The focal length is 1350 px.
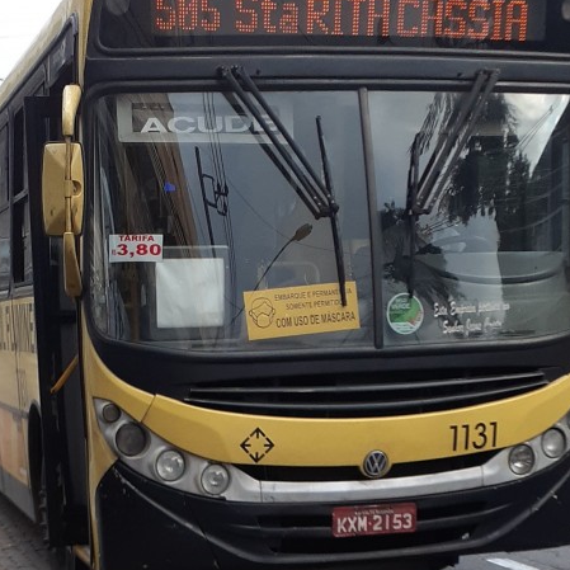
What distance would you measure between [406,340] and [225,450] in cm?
101

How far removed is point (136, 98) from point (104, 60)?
0.76 ft

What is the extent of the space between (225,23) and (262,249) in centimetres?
111

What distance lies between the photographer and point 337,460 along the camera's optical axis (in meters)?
6.14

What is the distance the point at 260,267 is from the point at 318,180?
0.48 metres

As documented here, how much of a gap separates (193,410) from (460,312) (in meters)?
1.38

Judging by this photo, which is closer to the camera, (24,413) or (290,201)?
(290,201)

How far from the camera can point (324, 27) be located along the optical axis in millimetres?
6558

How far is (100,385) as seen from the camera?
625cm

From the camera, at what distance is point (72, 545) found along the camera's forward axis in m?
6.93

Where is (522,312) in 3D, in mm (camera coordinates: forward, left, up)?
(6614, -1157, -137)

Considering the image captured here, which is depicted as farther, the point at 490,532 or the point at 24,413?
the point at 24,413

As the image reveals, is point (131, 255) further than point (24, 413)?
No

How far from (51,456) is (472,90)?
286 cm

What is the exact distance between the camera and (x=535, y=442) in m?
6.52

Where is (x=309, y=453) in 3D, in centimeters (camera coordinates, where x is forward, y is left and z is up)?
(610, -11, -76)

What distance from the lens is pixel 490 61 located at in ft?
22.0

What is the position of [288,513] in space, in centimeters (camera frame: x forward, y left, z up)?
(615, -2, -104)

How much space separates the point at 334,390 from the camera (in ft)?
20.3

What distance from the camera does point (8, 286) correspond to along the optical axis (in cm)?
884

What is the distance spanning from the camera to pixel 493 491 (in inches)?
253
